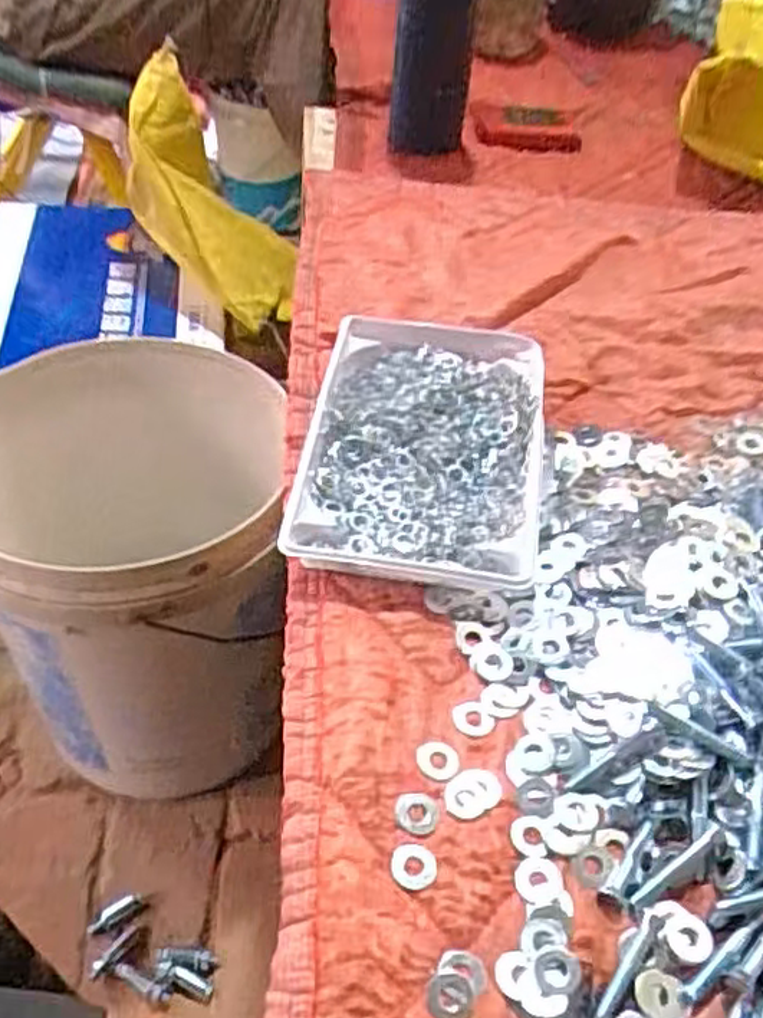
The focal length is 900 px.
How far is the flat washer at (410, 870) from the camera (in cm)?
43.5
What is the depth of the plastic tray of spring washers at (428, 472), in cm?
59.8
